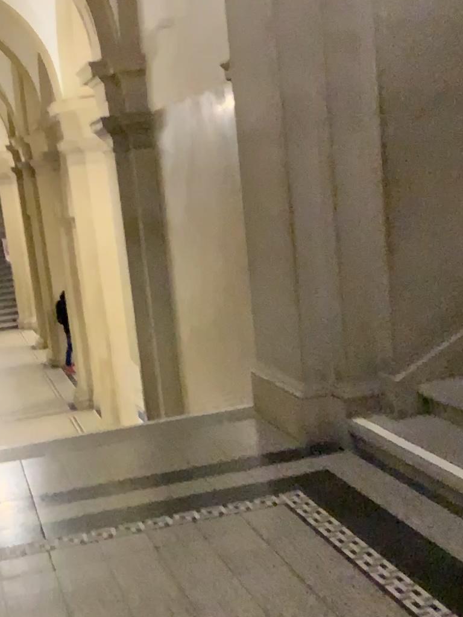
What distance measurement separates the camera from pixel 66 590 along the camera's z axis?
3.41m

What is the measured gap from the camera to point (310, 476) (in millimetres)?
4453

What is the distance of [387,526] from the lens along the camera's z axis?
3746mm

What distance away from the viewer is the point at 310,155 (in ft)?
15.2

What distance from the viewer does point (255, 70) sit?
15.9 feet

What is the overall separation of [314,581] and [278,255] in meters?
2.04

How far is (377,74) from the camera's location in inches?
177

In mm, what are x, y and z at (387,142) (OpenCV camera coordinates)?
(707, -753, 4501)

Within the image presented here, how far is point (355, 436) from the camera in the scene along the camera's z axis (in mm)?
4528

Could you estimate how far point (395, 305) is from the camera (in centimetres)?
459

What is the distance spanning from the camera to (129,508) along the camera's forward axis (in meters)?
4.25

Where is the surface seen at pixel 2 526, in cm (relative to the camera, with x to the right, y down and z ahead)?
(-101, 97, 416)

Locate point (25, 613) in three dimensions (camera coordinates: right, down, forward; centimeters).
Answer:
(-71, 105, 324)
